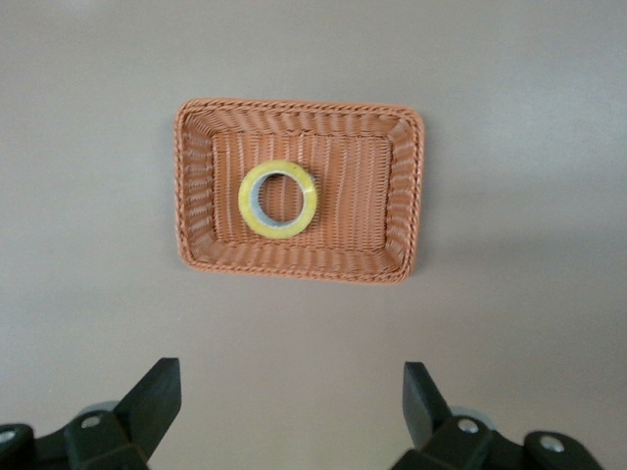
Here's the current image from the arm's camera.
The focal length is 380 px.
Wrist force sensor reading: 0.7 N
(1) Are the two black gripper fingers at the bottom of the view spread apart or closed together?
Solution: Spread apart
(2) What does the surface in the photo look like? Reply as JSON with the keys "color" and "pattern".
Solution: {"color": "light grey", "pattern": "plain"}
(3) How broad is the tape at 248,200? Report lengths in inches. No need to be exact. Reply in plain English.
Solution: The tape at 248,200 is roughly 5 inches across.
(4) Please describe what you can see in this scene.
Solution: A rectangular, orange-brown woven basket sits on a plain light grey surface, with a yellow roll of tape lying inside it. Two black gripper parts reach in from the bottom corners of the view.
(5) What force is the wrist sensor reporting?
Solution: 0.7 N
